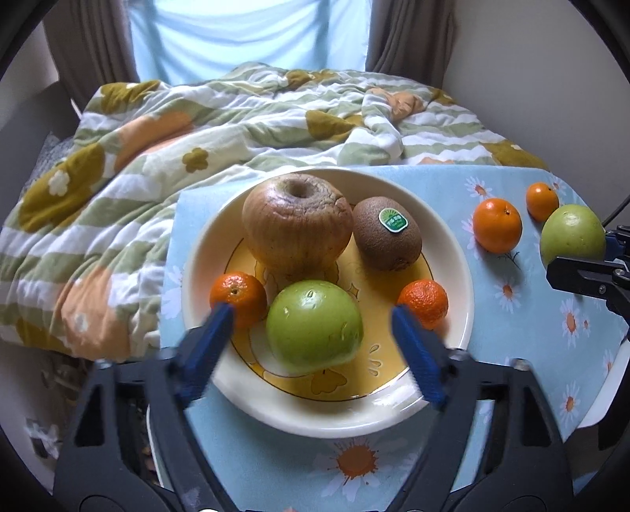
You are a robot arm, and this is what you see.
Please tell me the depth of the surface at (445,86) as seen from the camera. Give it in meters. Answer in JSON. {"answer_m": 1.032}
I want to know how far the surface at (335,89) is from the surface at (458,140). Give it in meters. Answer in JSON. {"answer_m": 0.491}
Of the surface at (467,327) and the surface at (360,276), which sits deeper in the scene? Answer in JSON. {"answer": "surface at (360,276)"}
